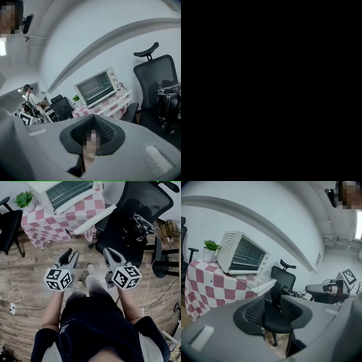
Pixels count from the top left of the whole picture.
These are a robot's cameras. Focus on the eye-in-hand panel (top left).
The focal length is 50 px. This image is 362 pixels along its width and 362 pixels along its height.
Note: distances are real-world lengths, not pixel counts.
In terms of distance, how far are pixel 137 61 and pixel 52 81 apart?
2084 mm

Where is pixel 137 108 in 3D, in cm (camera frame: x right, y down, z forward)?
(33.2, 13.4, 29.4)

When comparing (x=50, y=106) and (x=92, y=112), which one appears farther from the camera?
(x=50, y=106)

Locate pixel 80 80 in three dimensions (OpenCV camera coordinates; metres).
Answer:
(-0.218, -0.223, 1.128)

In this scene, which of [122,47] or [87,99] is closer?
[87,99]

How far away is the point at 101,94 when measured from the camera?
51.6 cm

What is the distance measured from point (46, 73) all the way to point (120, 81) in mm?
2327

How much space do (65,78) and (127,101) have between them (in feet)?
4.68

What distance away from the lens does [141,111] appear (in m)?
0.75

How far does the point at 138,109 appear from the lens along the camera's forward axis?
0.75 metres

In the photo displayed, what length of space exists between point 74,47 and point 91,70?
524 mm

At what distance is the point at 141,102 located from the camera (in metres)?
0.69

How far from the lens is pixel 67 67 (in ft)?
3.50

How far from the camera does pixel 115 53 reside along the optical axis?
2.147 feet

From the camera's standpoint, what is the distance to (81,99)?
0.47 m

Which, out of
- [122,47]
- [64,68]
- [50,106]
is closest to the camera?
[122,47]

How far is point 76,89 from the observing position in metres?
0.45

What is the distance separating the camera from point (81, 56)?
888mm

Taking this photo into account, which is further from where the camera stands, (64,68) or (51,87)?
(51,87)

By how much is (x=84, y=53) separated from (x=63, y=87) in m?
1.16

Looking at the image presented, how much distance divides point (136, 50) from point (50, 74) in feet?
7.00

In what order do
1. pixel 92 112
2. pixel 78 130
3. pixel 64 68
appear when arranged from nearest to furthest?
pixel 78 130
pixel 92 112
pixel 64 68

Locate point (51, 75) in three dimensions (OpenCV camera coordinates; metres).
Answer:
(-1.217, -0.459, 1.438)
